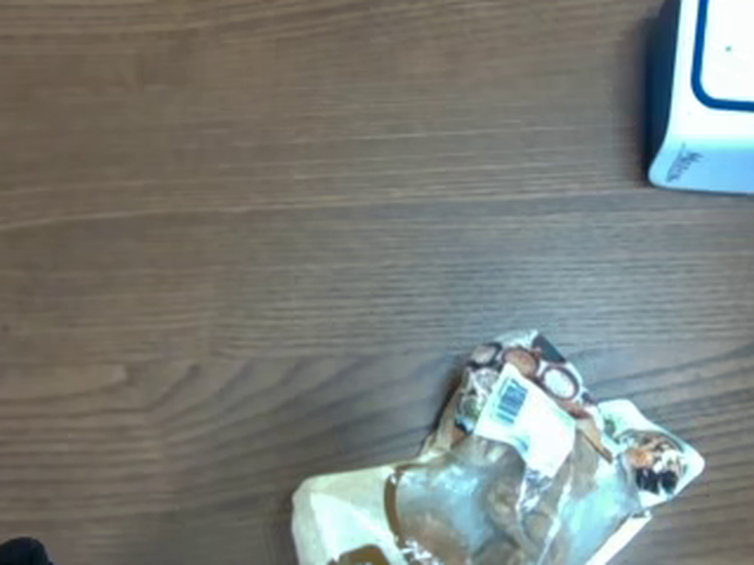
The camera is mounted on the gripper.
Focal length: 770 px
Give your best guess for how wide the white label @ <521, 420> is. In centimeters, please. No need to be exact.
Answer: 3 cm
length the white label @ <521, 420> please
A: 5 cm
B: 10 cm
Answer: A
